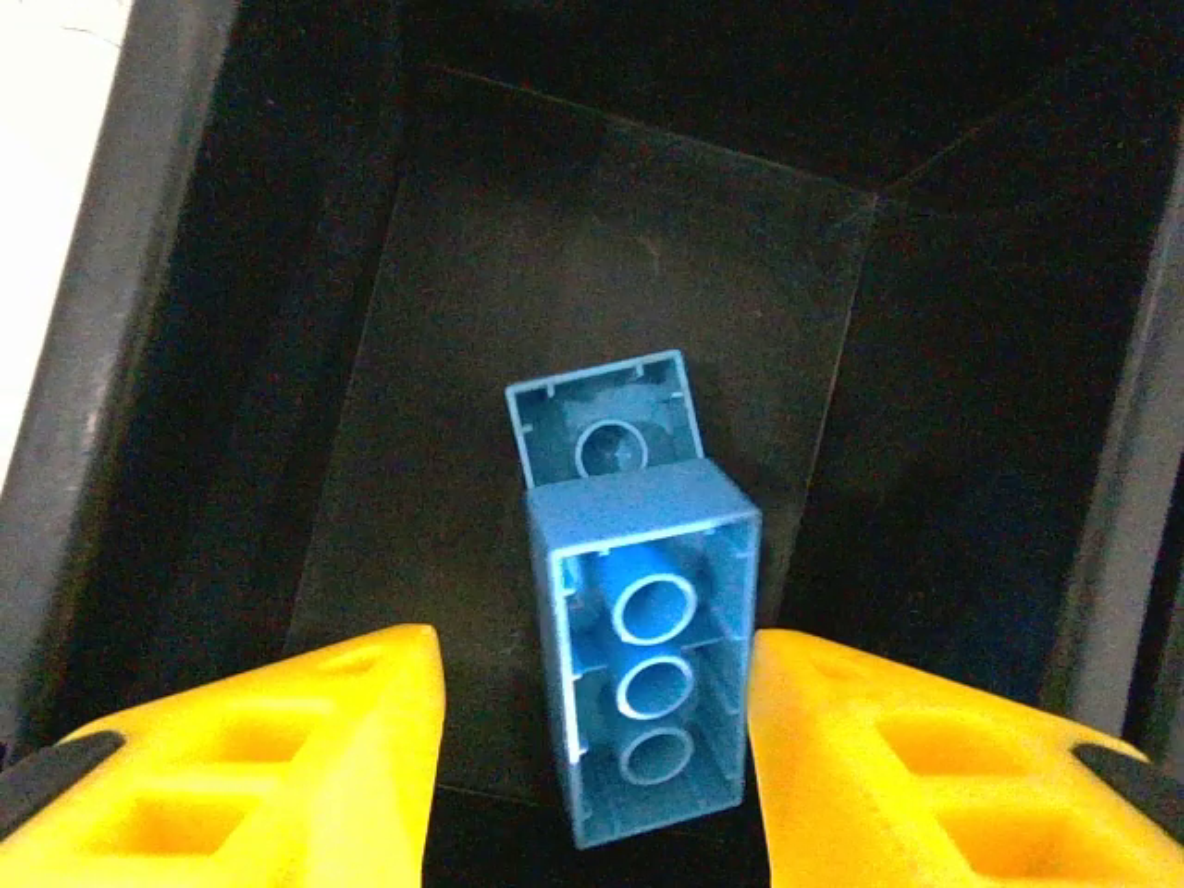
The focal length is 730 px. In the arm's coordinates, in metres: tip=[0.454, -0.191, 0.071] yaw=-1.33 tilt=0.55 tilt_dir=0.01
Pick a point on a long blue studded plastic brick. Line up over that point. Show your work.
Long blue studded plastic brick: pixel (642, 676)
Spot straight below the gripper: (579, 628)
Gap right in the picture ≈ 0.010 m
Gap up in the picture ≈ -0.009 m
Picture right, in the arm's axes = (cos(yaw), sin(yaw)) = (cos(-1.33), sin(-1.33)) = (0.238, -0.971)
Picture up, in the arm's axes = (-sin(yaw), cos(yaw)) = (0.971, 0.238)
Move = gap right × picture right + gap up × picture up = 0.010 × (0.238, -0.971) + (-0.009) × (0.971, 0.238) = (-0.006, -0.012) m
New position = tip + move = (0.454, -0.191) + (-0.006, -0.012) = (0.448, -0.203) m
Length of the move = √((-0.006)² + (-0.012)²) = 0.013 m
Lined up already (within 0.02 m)? 0.013 < 0.02, so yes
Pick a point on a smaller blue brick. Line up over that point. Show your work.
Smaller blue brick: pixel (602, 417)
Spot straight below the gripper: (579, 628)
Gap right in the picture ≈ 0.005 m
Gap up in the picture ≈ 0.035 m
Picture right, in the arm's axes = (cos(yaw), sin(yaw)) = (cos(-1.33), sin(-1.33)) = (0.238, -0.971)
Picture up, in the arm's axes = (-sin(yaw), cos(yaw)) = (0.971, 0.238)
Move = gap right × picture right + gap up × picture up = 0.005 × (0.238, -0.971) + 0.035 × (0.971, 0.238) = (0.035, 0.003) m
New position = tip + move = (0.454, -0.191) + (0.035, 0.003) = (0.489, -0.188) m
Length of the move = √(0.035² + 0.003²) = 0.035 m
Lined up already (within 0.02 m)? 0.035 ≥ 0.02, so no
